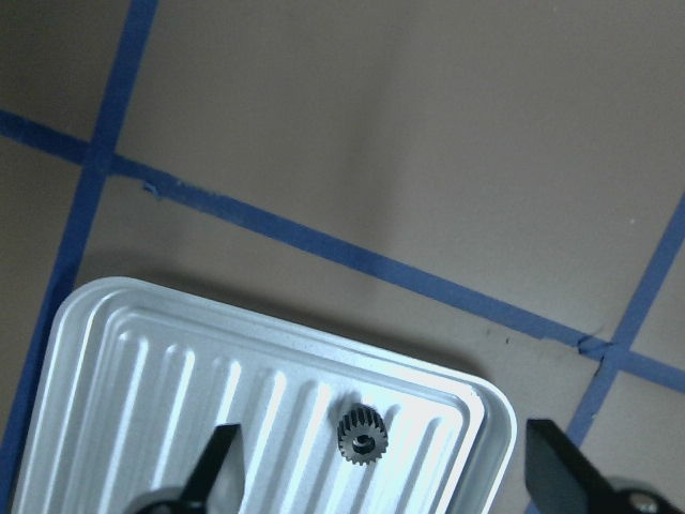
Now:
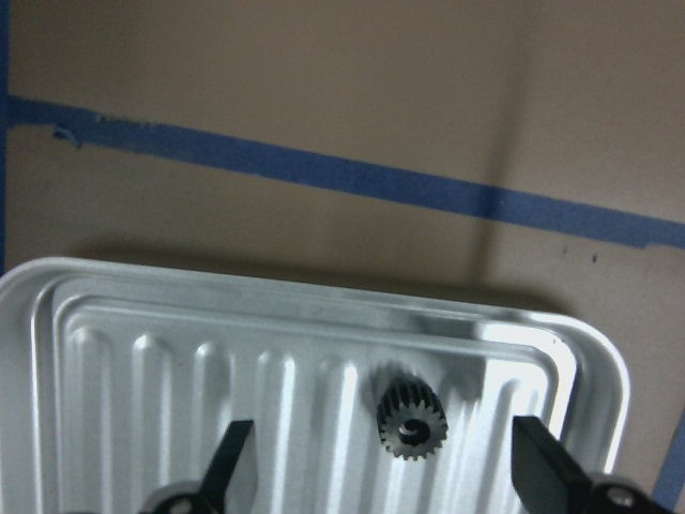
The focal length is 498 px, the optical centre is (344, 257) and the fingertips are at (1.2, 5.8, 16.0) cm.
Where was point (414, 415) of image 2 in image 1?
[366, 432]
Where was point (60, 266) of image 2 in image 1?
[128, 283]
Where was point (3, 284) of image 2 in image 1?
[82, 290]
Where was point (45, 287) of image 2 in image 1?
[108, 296]
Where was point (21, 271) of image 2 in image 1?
[96, 283]
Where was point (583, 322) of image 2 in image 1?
[493, 384]
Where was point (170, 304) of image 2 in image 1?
[201, 323]
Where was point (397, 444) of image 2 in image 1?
[350, 452]
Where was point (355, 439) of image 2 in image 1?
[318, 444]
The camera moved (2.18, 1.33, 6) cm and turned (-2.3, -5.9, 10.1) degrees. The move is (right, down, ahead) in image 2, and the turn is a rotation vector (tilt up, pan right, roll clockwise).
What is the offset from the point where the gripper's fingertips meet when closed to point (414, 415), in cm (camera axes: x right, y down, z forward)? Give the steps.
In image 1: (366, 432)
Lens distortion: small
Corrected for the turn = (366, 432) rotated by (2.3, 5.9, -10.1) degrees = (446, 401)
Disparity in x = 446 - 414 = 32 px
Pixels from centre = 446 - 344 = 102 px
Depth = (focal length · move right - pixels from centre · move ahead) / disparity = (498 · 2.18 - 102 · 6) / 32 = (1085.64 - 612) / 32 = 473.64 / 32 = 14.8 cm
Right of the camera = (x - centre x) · depth / focal length = (414 - 344) · 14.8 / 498 = 2.1 cm
Down from the camera = (y - centre y) · depth / focal length = (415 - 257) · 14.8 / 498 = 4.7 cm
From the fingertips = (right, down, depth) - fingertips = (2.1, 4.7, 14.8) - (1.2, 5.8, 16.0) = (0.9, -1.1, -1.2) cm
If I closed now, would that point be between the fingertips? maybe
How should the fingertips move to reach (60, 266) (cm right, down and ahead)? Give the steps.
In image 1: (128, 283)
Lens distortion: small
Corrected for the turn = (128, 283) rotated by (2.3, 5.9, -10.1) degrees = (193, 294)
Disparity in x = 193 - 60 = 133 px
Pixels from centre = 193 - 344 = -151 px
Depth = (focal length · move right - pixels from centre · move ahead) / disparity = (498 · 2.18 - (-151) · 6) / 133 = (1085.64 - (-906)) / 133 = 1991.64 / 133 = 15.0 cm
Right of the camera = (x - centre x) · depth / focal length = (60 - 344) · 15.0 / 498 = -8.6 cm
Down from the camera = (y - centre y) · depth / focal length = (266 - 257) · 15.0 / 498 = 0.3 cm
From the fingertips = (right, down, depth) - fingertips = (-8.6, 0.3, 15.0) - (1.2, 5.8, 16.0) = (-9.8, -5.5, -1.0) cm
If I closed now, would that point be between the fingertips? no
